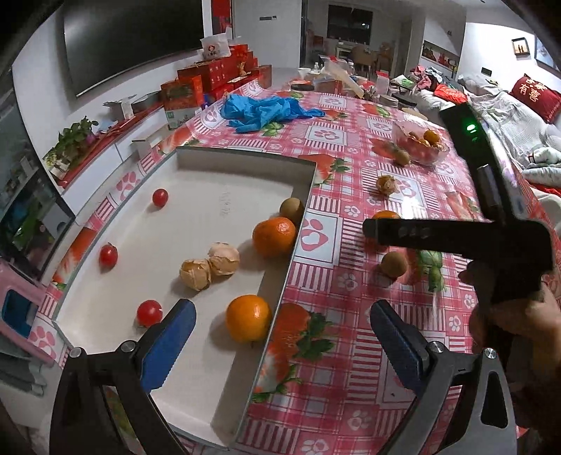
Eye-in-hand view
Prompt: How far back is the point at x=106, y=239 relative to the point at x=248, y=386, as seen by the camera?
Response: 5.2 cm.

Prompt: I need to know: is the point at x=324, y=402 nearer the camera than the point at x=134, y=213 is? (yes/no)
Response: Yes.

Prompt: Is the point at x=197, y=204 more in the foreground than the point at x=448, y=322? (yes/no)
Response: No.

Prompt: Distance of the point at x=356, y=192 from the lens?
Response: 26.8 cm.

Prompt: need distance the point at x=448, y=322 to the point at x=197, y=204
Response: 31.0 cm.

